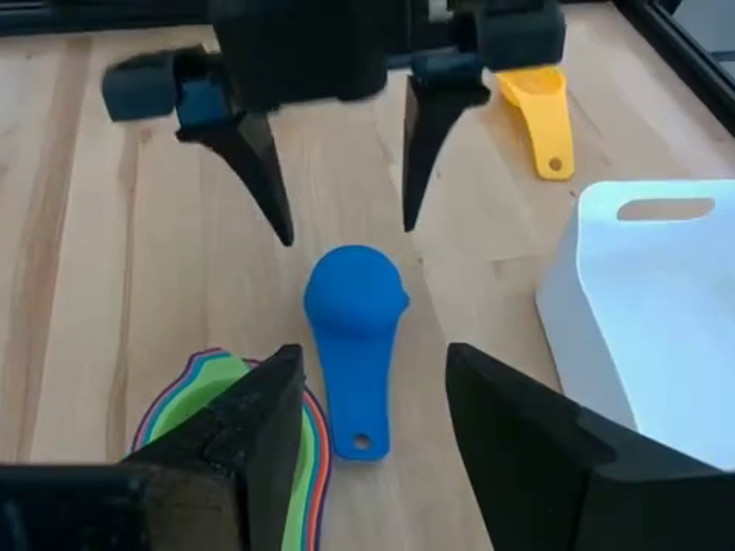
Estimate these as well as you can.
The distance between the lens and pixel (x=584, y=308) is 0.258 meters.
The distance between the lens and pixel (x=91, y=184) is 0.336 meters.
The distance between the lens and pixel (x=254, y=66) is 0.141 meters.
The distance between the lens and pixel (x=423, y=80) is 0.195 meters.
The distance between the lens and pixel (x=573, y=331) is 0.269 meters.
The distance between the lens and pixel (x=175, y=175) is 0.349 meters.
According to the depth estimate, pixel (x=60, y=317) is 0.278 meters from the camera.
